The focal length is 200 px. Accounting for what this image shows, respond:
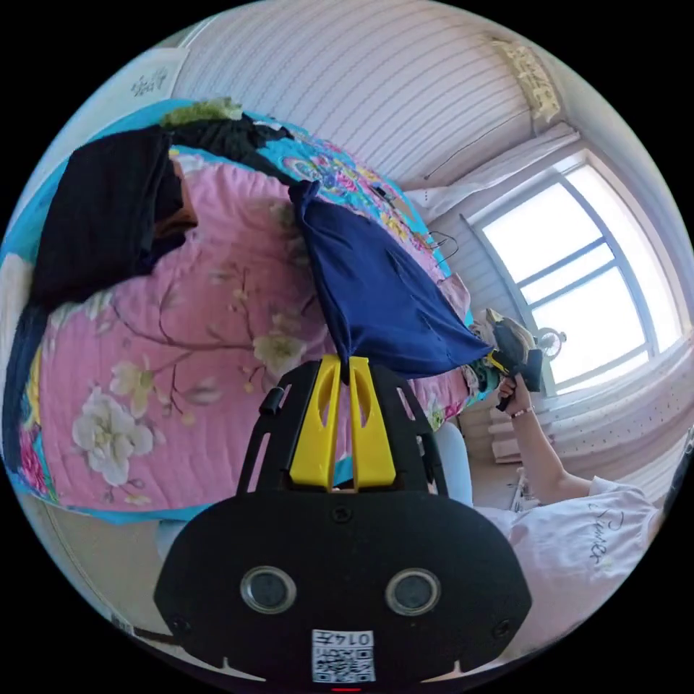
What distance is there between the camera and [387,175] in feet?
4.960

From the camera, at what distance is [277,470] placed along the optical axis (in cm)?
6.0

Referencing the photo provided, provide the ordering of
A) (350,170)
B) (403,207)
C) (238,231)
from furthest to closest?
1. (403,207)
2. (350,170)
3. (238,231)

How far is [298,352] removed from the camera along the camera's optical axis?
0.357m

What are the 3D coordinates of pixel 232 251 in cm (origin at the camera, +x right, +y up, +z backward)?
(-23.6, 20.2, -33.4)

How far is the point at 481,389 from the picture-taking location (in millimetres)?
780

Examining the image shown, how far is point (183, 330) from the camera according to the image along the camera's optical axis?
0.785 ft

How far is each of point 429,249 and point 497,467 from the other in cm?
184.8

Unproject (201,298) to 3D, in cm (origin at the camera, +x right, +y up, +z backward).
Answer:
(-24.4, 8.9, -27.1)

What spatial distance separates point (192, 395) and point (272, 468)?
0.253 meters

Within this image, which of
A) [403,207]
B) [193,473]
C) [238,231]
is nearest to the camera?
[193,473]

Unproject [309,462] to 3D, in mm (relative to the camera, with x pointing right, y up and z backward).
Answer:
(-14, -38, -64)

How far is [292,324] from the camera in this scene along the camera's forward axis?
0.371m

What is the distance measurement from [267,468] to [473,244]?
236.2 cm

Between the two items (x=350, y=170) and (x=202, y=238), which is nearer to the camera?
(x=202, y=238)

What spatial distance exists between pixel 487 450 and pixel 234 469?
2.064m

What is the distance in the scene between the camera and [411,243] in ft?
3.528

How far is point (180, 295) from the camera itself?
0.250 m

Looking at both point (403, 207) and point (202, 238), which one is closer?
point (202, 238)

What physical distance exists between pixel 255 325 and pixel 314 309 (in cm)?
13.5

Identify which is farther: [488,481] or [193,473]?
[488,481]

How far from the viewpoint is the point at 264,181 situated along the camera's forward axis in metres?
0.476

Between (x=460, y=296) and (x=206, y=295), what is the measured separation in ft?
3.575
